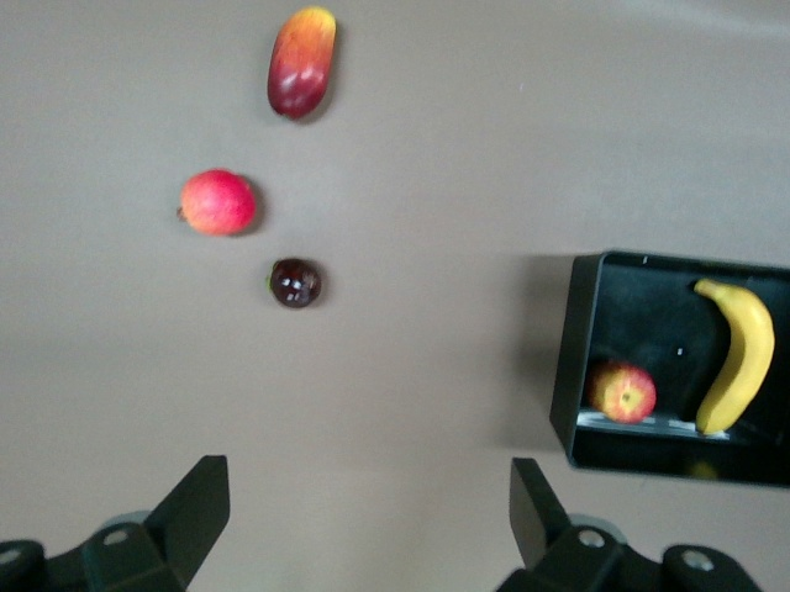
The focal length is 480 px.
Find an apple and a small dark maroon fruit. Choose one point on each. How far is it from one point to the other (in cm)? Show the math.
Apple: pixel (621, 389), depth ≈ 54.5 cm
Small dark maroon fruit: pixel (294, 283), depth ≈ 54.5 cm
Gap in the image plane ≈ 39.3 cm
Depth gap = 54.5 − 54.5 = 0.0 cm
Distance = √(gap in the image plane² + depth gap²) = √(39.3² + 0.0²) = 39.3 cm
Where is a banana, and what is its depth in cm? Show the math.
Location: (742, 375)
Edges: (733, 284), (736, 421)
Size in the image = √((736 − 733)² + (421 − 284)²) = 137 px
True size ≈ 16.6 cm
Distance from the camera = focal length × true size ÷ size in the image = 480 × 16.6 ÷ 137 = 58.2 cm
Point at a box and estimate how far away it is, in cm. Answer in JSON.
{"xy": [635, 311], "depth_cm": 59.5}
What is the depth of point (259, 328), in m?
0.605
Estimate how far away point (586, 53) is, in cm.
55.0
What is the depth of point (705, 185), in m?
0.570
